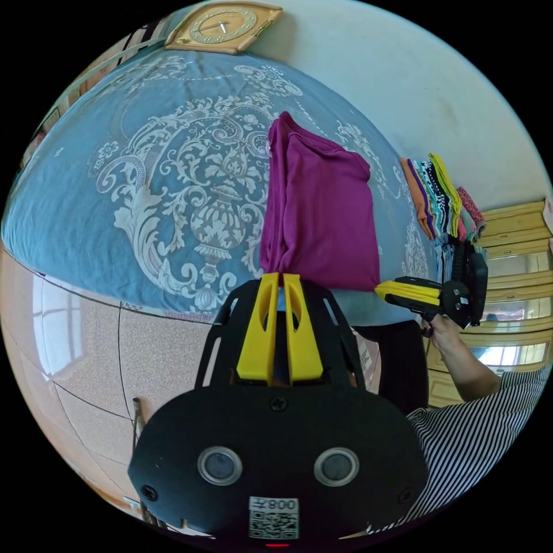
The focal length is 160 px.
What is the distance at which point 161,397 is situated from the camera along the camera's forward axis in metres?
0.721

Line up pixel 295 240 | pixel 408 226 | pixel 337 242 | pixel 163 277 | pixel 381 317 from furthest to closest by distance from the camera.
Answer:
pixel 408 226 > pixel 381 317 > pixel 337 242 > pixel 295 240 > pixel 163 277

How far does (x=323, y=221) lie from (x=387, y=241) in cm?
37.8

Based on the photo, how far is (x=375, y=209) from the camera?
20.16 inches

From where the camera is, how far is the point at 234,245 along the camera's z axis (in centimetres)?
26.2

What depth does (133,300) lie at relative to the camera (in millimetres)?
206

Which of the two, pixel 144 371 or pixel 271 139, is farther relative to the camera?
pixel 144 371

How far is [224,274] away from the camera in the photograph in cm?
25.0

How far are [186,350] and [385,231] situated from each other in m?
1.176

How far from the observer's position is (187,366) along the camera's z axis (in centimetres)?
82.3

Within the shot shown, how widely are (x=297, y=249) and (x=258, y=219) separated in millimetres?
92

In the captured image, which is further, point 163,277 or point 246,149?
point 246,149

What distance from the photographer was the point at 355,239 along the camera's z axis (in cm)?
39.9

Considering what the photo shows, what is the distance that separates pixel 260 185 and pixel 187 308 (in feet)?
0.910

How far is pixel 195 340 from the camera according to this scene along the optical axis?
0.861 m

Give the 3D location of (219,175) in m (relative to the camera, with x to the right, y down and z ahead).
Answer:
(-0.112, -0.204, 0.260)

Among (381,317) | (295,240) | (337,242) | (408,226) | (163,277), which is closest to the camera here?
(163,277)

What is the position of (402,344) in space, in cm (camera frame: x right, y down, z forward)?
(59.6, 30.1, 60.5)

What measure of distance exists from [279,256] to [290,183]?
14.5 centimetres

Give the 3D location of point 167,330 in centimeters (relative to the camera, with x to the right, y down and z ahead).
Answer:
(-64.3, 28.2, 78.9)

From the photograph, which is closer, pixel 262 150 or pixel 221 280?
pixel 221 280

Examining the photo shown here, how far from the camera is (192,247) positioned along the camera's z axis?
0.231m

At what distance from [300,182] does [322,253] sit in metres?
0.155
